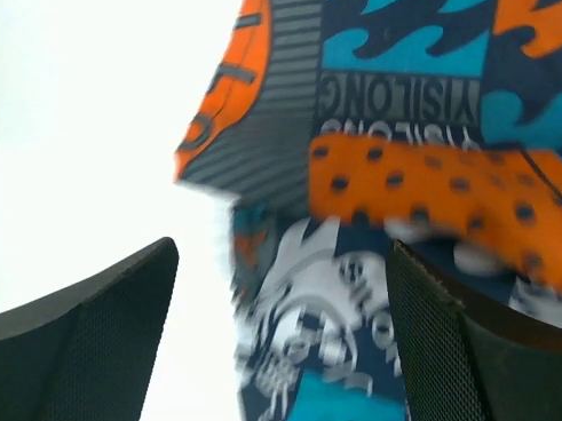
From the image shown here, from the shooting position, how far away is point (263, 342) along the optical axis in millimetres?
235

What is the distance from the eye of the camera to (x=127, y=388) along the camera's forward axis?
11.1 cm

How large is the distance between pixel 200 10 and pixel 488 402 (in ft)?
0.622

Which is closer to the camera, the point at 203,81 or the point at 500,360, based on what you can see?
the point at 500,360

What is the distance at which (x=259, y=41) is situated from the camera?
194 mm

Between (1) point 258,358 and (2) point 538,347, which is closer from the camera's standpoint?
(2) point 538,347

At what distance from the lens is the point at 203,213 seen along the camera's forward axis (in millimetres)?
224

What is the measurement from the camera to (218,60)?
0.204 meters

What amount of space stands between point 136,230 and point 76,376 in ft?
0.498

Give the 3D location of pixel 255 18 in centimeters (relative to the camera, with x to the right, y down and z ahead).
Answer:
(-1.1, -8.3, 19.2)

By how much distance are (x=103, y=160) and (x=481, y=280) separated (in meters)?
0.182

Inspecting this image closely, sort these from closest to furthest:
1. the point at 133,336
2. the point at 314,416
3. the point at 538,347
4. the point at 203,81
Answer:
the point at 538,347 < the point at 133,336 < the point at 203,81 < the point at 314,416

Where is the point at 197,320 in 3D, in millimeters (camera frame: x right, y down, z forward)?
(-44, 58, 240)

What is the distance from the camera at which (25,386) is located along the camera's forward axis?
70 mm

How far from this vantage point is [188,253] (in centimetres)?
23.0

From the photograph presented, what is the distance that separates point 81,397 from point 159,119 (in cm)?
15.2

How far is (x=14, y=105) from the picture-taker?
22.6 centimetres

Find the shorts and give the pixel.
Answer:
(411,88)
